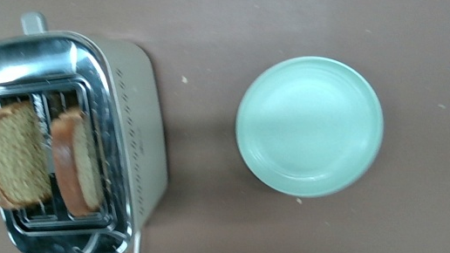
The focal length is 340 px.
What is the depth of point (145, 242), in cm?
56.8
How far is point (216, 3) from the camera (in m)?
0.47
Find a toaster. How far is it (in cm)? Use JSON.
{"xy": [60, 71], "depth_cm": 32.8}
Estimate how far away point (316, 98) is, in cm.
47.9
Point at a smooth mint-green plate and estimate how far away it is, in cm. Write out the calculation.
Position in the image: (310, 115)
Endpoints: (236, 126), (383, 126)
Size in the image = 383 - 236 = 147 px
True size ≈ 20.2 cm
Distance = focal length * true size / size in the image = 340 * 20.2 / 147 = 46.7 cm
